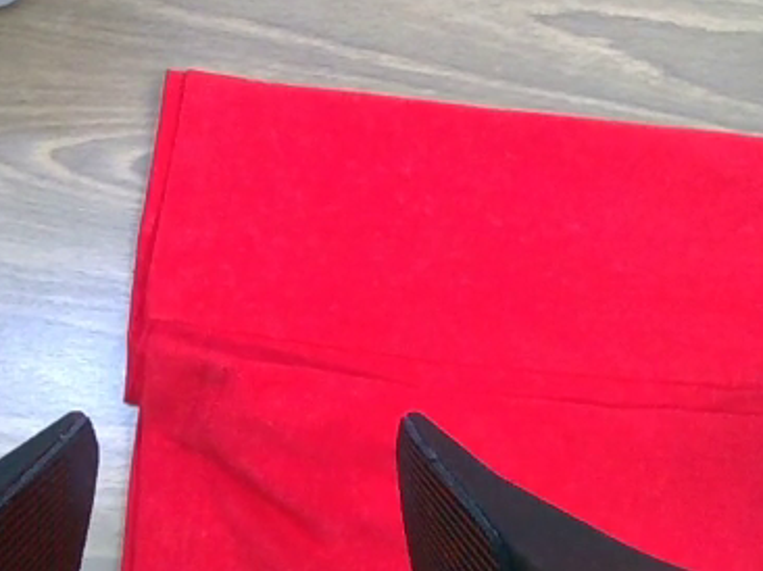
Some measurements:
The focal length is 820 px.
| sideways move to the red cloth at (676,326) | right: 14.8 cm |
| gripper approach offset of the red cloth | 10.4 cm |
